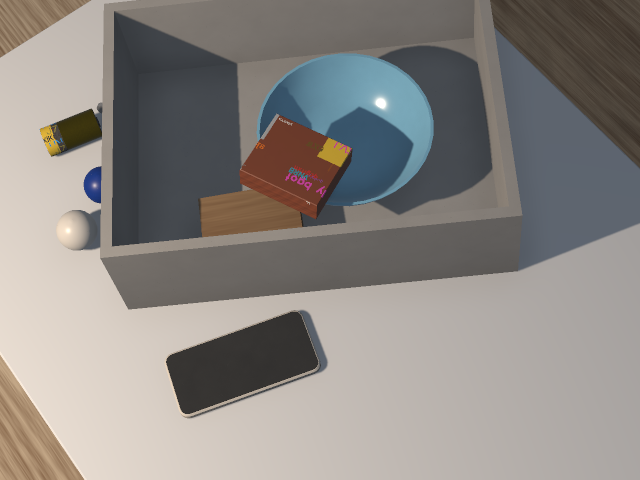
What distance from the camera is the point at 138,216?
142.1 cm

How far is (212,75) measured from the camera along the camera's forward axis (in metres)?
1.49

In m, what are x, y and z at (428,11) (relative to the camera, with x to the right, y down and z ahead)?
(0.116, -0.245, 1.436)

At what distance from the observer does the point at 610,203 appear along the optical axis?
137.7 cm

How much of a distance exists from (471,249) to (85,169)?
44.1 centimetres

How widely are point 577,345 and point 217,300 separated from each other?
0.36 meters

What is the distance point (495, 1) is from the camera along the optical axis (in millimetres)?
1901

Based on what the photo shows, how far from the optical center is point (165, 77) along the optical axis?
149.9 cm

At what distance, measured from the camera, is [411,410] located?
1296 millimetres

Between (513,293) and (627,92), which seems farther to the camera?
(627,92)

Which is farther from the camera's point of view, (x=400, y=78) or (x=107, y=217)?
(x=400, y=78)

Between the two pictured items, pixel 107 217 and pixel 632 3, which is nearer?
pixel 107 217

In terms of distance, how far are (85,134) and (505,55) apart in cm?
46.7

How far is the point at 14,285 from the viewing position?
1.40 m

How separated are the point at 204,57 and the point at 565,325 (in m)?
0.50

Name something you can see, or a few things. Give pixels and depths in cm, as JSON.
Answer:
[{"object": "ball", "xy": [76, 230], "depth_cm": 137.8}, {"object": "bowl", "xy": [358, 119], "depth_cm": 142.1}]

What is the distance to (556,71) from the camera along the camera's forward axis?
1868 mm

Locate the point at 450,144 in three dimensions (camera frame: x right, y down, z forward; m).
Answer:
(0.139, -0.102, 1.424)
